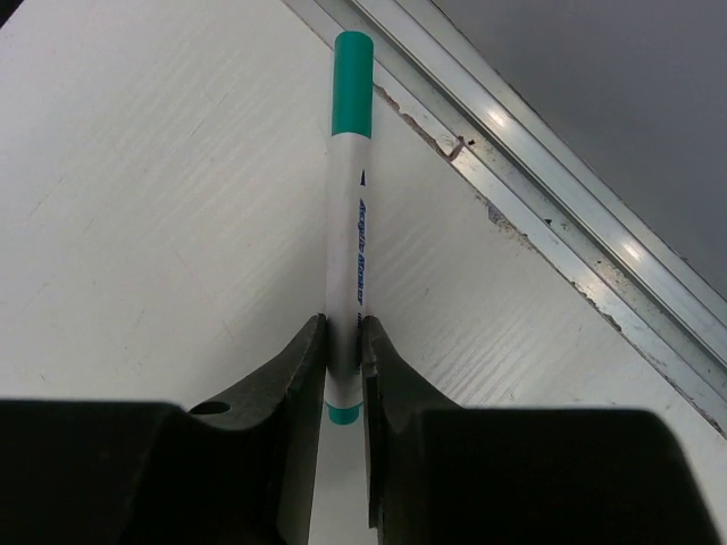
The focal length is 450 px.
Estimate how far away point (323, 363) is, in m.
0.13
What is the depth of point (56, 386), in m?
0.15
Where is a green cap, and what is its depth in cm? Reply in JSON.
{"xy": [354, 45], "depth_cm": 13.0}
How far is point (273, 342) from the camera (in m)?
0.15
